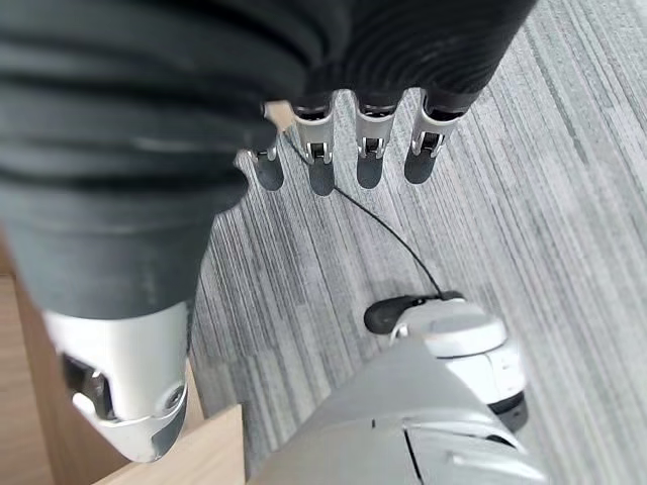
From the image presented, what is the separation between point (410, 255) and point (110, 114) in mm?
607

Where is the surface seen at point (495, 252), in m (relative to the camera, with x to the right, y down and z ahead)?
(0.338, -0.009, 0.574)

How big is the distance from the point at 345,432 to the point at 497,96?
2.209ft

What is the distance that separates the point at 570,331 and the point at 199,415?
716mm

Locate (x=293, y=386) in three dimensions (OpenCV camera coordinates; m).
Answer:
(-0.028, 0.260, 0.640)

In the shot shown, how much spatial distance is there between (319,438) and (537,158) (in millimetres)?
637

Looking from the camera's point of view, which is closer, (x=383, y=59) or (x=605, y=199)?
(x=383, y=59)

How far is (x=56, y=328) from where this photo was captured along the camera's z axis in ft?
0.192

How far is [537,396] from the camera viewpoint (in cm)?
54.1

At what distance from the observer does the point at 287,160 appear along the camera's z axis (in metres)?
0.684

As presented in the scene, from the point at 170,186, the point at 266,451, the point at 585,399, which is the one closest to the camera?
the point at 170,186

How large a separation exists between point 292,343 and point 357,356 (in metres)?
0.132

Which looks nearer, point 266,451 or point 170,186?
point 170,186

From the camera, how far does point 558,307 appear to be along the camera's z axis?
54.6 centimetres

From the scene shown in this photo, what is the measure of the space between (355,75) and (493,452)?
0.507 ft

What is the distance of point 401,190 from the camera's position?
0.620 meters

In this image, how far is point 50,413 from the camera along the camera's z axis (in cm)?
67.2

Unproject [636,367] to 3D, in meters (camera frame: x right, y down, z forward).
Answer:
(0.538, 0.181, 0.513)

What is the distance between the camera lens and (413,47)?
6.1 centimetres

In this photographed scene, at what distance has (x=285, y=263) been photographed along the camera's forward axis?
0.665 metres

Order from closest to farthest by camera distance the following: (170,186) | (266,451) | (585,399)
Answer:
1. (170,186)
2. (585,399)
3. (266,451)

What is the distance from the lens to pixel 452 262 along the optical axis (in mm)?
589

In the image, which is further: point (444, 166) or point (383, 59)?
point (444, 166)
